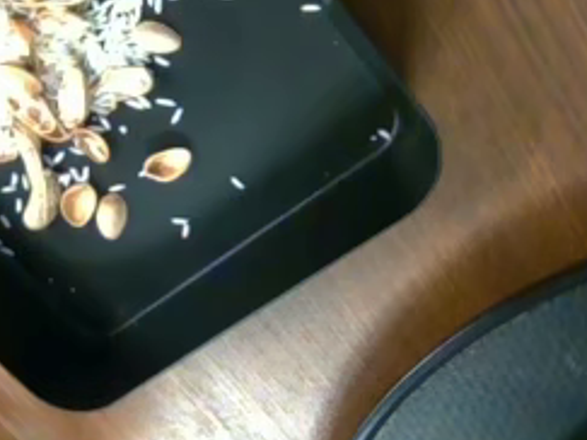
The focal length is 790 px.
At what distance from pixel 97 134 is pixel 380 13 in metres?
0.12

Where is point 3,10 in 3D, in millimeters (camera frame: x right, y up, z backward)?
(-106, 76, -275)

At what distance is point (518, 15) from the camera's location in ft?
0.92

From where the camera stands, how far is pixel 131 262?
1.058 feet

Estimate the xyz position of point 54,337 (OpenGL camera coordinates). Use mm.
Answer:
(-103, -50, -330)

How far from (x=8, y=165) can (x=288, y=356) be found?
143mm

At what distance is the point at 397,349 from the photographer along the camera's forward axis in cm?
34.2

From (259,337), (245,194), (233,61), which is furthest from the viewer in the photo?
(259,337)

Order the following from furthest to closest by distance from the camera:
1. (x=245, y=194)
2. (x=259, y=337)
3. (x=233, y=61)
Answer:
(x=259, y=337) > (x=245, y=194) > (x=233, y=61)

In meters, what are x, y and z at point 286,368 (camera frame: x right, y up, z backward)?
(-0.004, -0.065, -0.348)

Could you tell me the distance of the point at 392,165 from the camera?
0.29m

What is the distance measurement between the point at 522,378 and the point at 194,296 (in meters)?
0.14

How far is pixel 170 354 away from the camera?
1.023 feet

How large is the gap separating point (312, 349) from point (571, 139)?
0.14 meters

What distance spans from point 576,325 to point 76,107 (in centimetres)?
21.8

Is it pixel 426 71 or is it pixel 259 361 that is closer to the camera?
pixel 426 71

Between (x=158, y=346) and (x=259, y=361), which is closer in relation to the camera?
(x=158, y=346)

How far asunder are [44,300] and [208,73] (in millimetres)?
124

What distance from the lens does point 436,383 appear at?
13.62 inches

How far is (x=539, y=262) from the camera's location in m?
0.32

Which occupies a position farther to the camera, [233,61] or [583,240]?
[583,240]

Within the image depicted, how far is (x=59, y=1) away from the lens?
0.898 ft

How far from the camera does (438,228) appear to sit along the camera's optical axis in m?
0.32
